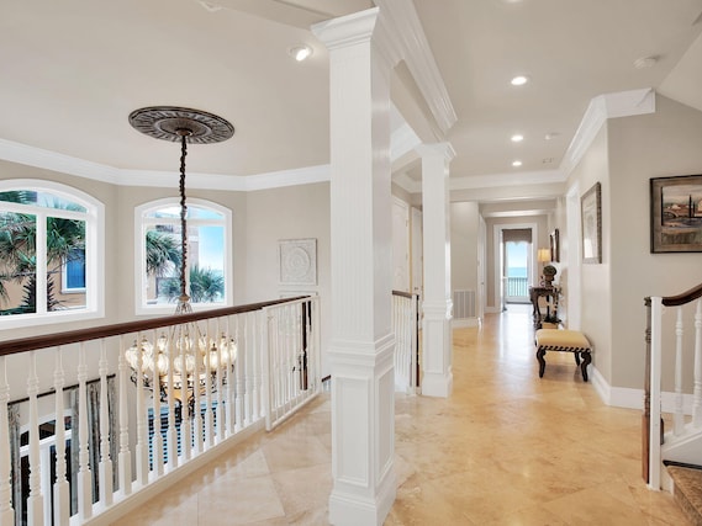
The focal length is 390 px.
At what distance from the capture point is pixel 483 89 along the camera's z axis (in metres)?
3.21

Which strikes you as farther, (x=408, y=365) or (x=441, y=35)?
(x=408, y=365)

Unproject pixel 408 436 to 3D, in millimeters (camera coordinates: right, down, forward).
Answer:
(427, 1282, 2876)

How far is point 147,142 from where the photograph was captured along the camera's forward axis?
15.1 ft

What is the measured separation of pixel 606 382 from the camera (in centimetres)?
363

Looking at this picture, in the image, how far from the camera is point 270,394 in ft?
9.87

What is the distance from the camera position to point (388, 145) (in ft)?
6.87

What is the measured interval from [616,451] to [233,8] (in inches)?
138

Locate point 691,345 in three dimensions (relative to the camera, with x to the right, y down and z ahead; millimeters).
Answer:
(2772, 672, 3208)

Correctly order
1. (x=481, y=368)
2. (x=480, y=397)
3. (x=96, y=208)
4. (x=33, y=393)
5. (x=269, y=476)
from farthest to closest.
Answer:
(x=96, y=208) → (x=481, y=368) → (x=480, y=397) → (x=269, y=476) → (x=33, y=393)

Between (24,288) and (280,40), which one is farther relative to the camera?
(24,288)

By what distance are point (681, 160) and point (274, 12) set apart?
3438 millimetres

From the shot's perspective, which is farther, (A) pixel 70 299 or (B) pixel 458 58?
(A) pixel 70 299

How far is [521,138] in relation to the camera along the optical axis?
4.49 m

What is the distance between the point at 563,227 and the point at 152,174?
6.71m

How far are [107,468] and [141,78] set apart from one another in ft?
9.02

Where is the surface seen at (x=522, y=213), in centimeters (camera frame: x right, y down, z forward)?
(385, -111, 879)

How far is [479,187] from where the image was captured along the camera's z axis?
6590 millimetres

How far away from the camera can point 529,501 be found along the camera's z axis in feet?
6.90

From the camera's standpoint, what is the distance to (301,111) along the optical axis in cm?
374

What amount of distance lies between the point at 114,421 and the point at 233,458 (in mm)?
2844

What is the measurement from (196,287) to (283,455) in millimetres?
4497

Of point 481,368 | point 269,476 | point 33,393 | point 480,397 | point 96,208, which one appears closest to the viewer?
point 33,393
